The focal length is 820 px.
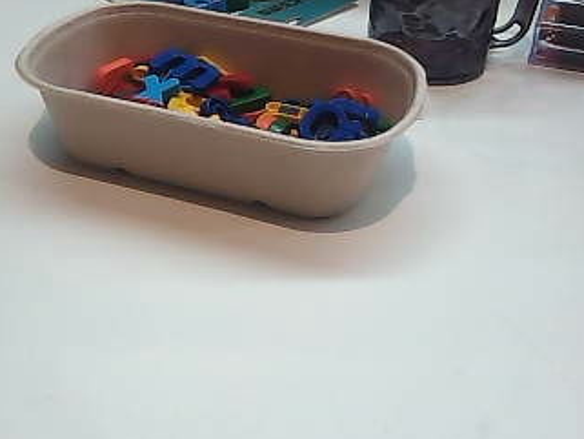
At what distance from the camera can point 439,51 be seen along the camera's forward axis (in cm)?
47.9

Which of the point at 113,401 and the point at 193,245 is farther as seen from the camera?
the point at 193,245

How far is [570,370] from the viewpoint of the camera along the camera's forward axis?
30.8cm

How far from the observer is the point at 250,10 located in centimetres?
56.2

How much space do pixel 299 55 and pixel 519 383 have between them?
202 millimetres

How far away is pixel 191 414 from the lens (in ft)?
0.910

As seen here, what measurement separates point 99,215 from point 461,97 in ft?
0.743

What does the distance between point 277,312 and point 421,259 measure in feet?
0.233

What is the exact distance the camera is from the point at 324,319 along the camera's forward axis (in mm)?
320

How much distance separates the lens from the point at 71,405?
0.276 metres

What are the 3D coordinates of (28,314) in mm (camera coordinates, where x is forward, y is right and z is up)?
(309, -100, -36)

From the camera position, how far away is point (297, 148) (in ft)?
1.087

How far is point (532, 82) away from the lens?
1.638ft

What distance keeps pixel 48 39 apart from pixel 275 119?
119mm

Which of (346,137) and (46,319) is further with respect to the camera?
(346,137)

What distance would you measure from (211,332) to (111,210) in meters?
0.090

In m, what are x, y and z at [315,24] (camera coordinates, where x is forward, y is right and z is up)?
(0.555, 0.016, 0.131)

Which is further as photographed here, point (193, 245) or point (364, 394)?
point (193, 245)

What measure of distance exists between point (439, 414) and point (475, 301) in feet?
0.206

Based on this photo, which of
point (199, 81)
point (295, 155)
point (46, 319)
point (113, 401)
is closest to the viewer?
point (113, 401)

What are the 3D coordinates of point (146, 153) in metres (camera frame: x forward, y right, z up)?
(0.368, -0.066, 0.029)

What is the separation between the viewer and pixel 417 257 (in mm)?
355

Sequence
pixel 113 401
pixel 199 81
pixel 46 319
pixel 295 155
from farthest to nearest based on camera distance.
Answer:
pixel 199 81 > pixel 295 155 > pixel 46 319 > pixel 113 401
